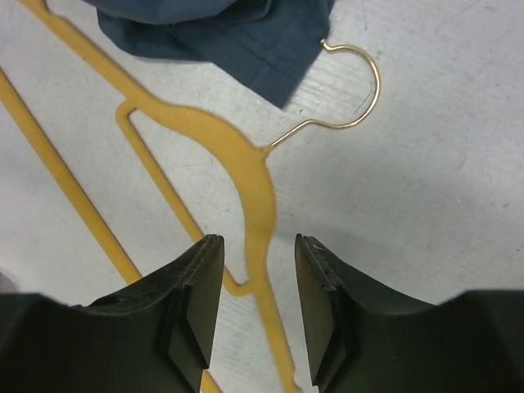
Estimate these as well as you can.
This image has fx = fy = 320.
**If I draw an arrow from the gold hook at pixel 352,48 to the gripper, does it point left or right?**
Left.

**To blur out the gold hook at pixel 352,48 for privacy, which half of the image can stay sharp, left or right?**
Left.

